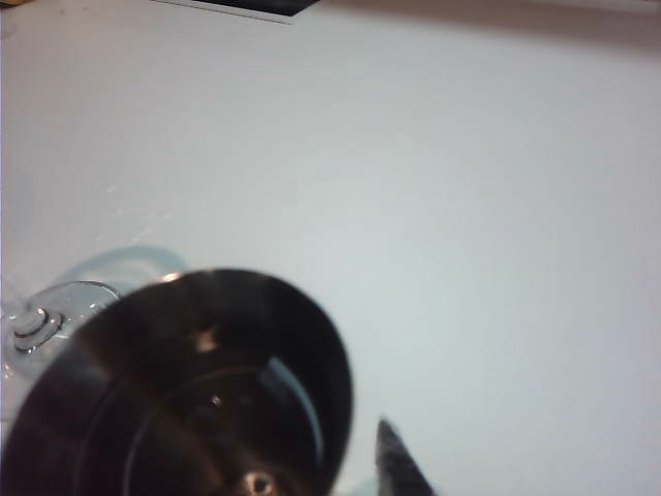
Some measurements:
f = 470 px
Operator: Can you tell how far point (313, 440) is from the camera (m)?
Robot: 0.190 meters.
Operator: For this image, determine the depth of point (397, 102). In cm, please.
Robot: 34.9 centimeters.
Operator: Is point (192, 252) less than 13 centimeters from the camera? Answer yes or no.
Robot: No.
